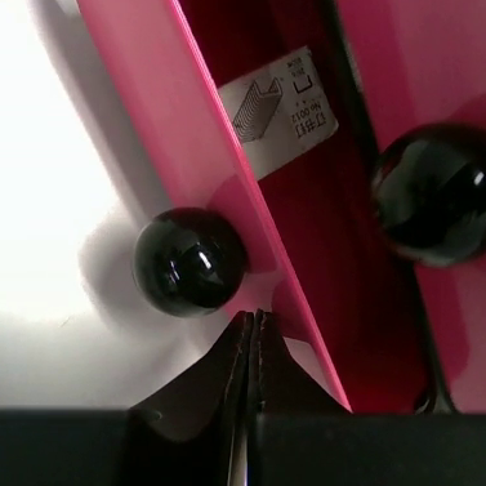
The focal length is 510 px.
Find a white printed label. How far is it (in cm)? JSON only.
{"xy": [277, 111], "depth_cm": 16.3}
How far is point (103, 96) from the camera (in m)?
0.155
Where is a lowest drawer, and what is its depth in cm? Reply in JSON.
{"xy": [200, 119], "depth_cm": 11.8}
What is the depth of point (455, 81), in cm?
10.2
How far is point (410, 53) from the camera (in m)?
0.107
